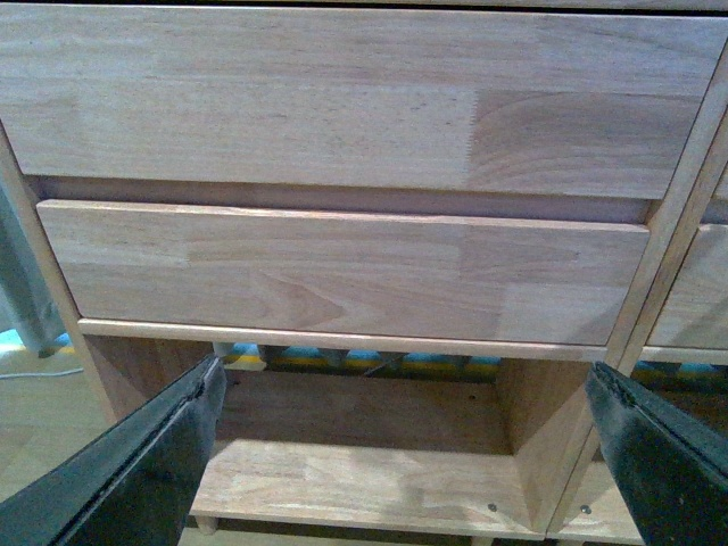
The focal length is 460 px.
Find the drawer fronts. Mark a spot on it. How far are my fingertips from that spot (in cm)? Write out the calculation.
Where the fingertips would meet: at (403, 375), depth ≈ 10.2 cm
Drawer fronts: at (342, 274), depth ≈ 42.2 cm
Ahead = object depth - fingertip depth = 42.2 - 10.2 = 32.0 cm
Right of the fingertips ≈ -2.8 cm
Down from the fingertips ≈ -2.6 cm
Total distance = √(ahead² + right² + down²) = √(32.0² + (-2.8)² + (-2.6)²) = 32.2 cm
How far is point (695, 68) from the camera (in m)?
0.312
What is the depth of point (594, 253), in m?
0.395
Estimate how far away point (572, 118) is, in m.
0.334
